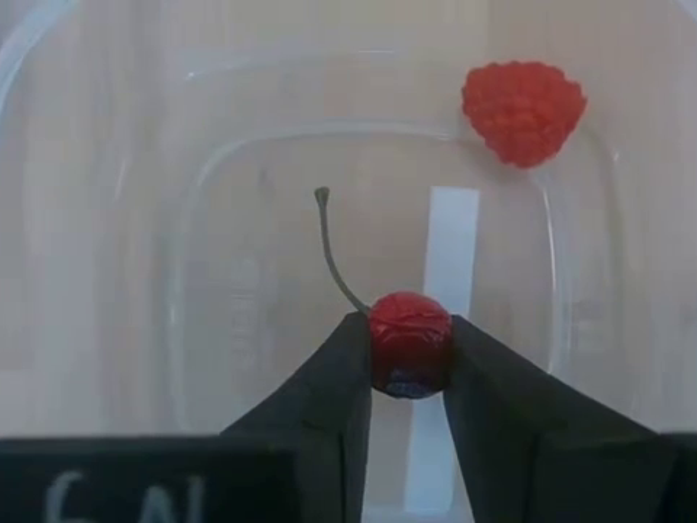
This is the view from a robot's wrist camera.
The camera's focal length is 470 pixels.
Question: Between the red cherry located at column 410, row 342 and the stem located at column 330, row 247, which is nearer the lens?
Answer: The red cherry.

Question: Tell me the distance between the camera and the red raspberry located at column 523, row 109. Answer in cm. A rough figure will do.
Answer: 10 cm.

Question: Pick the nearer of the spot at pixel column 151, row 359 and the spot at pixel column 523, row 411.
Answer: The spot at pixel column 523, row 411.

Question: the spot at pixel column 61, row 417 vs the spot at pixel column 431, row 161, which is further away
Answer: The spot at pixel column 61, row 417.

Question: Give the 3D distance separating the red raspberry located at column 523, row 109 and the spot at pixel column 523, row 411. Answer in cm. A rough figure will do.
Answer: 7 cm.

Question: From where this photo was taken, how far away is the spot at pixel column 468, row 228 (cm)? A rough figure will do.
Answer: 12 cm.

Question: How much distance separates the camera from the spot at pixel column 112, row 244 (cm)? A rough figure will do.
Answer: 14 cm.

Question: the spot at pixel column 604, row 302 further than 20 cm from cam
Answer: Nope.

